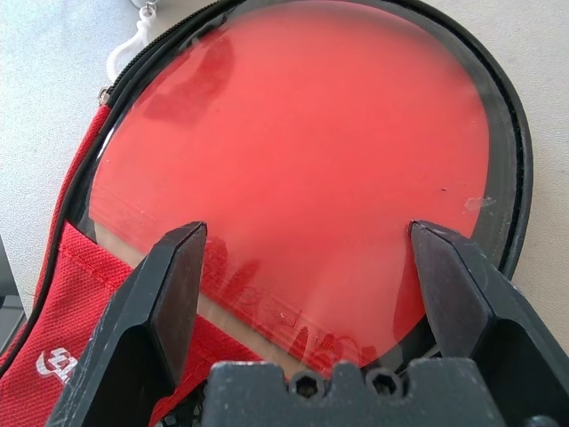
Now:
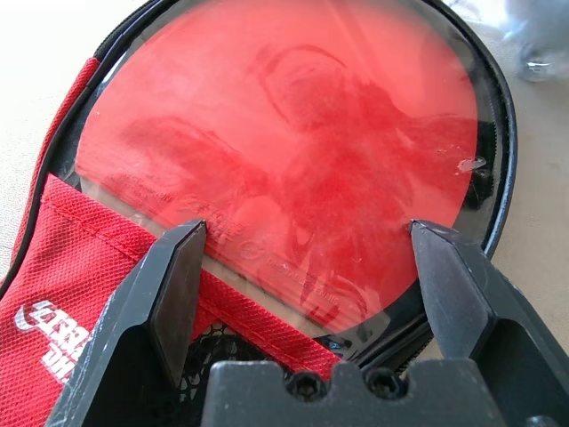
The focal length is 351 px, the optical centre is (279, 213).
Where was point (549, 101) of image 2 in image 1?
out of view
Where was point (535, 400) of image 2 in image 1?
on the gripper
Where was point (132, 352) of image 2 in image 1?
on the gripper
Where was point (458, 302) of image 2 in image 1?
on the gripper
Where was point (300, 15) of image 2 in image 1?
[340, 47]
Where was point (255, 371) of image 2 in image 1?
on the gripper
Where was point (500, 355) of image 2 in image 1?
on the gripper
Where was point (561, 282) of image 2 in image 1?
out of view
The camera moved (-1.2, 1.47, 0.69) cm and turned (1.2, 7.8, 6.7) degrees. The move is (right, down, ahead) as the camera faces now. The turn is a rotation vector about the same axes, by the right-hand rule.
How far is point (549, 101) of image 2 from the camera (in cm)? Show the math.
Match in image 1: out of view, so can't triangulate
Depth by eye ≈ 15.9 cm
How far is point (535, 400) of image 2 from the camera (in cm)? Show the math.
Match in image 1: it moves with the camera, so can't triangulate
Depth by eye ≈ 6.7 cm
